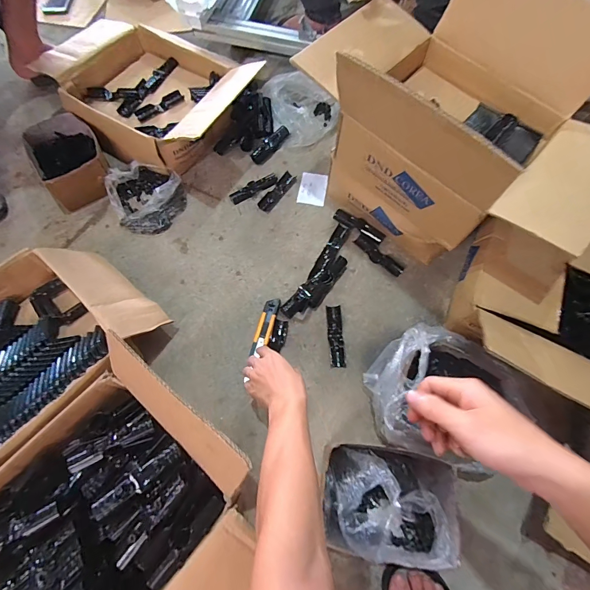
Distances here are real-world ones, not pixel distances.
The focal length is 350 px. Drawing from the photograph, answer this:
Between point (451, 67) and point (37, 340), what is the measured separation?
0.96 m

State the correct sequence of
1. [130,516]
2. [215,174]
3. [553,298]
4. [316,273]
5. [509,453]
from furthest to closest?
[215,174], [316,273], [553,298], [130,516], [509,453]

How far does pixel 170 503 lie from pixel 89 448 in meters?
0.15

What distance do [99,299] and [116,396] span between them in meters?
0.18

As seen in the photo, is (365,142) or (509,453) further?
(365,142)

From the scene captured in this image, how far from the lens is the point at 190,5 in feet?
2.79

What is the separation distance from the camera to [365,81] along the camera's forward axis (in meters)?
0.50

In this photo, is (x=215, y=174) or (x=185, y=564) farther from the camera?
(x=215, y=174)

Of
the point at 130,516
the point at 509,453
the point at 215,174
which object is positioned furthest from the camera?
the point at 215,174

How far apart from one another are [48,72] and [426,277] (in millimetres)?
1015

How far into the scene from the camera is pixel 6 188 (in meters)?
0.89

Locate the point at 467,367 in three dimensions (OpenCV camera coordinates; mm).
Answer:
(322, 136, 656)

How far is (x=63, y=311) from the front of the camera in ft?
2.32

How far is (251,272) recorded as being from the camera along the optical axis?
792 millimetres

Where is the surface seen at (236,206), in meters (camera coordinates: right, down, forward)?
(-0.144, -0.218, 0.858)

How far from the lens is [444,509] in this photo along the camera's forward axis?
0.55 m

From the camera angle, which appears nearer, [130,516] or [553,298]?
[130,516]

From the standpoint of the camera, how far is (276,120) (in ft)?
3.10

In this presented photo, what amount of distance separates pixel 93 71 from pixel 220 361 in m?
0.81

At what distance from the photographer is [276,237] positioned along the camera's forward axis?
2.697 ft

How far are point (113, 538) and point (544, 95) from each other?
0.98 meters

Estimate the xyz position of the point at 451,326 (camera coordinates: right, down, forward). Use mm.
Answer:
(316, 64, 709)

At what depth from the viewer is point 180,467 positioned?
1.637ft
